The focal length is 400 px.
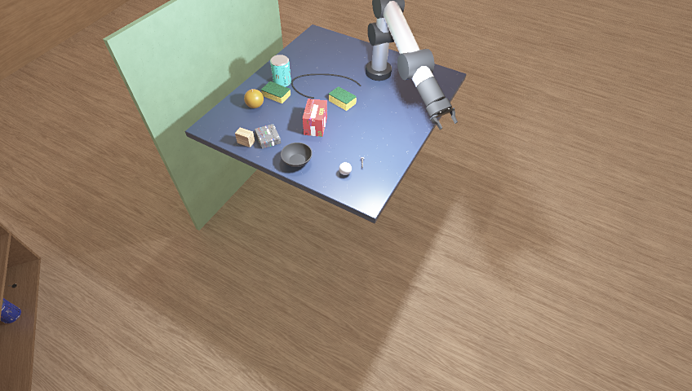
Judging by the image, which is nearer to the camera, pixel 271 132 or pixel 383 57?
pixel 271 132

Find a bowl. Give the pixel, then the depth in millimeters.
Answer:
(296, 154), 1426 millimeters

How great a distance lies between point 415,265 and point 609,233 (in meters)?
1.123

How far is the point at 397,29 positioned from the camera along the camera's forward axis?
137.4cm

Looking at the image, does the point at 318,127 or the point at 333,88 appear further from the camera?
the point at 333,88

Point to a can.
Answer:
(281, 70)

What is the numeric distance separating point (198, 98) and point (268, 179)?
75.1cm

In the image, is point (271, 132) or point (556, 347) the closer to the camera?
point (271, 132)

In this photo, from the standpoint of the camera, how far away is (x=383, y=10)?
1.444m

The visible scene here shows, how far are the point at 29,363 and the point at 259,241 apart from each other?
1.106 metres

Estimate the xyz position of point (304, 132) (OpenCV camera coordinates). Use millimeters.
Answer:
(-152, -233, 1482)

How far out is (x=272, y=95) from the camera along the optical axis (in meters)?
1.594

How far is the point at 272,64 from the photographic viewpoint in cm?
158.5

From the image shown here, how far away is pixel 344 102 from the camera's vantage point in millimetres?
1557

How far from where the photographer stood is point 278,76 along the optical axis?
63.66 inches

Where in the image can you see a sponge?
(342, 98)

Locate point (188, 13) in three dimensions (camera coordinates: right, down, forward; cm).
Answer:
(-60.5, -70.2, 154.9)

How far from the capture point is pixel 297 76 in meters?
1.702

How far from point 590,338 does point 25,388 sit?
248.3 centimetres

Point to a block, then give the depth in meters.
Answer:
(245, 137), 1.414 meters

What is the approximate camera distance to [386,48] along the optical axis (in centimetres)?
161.7
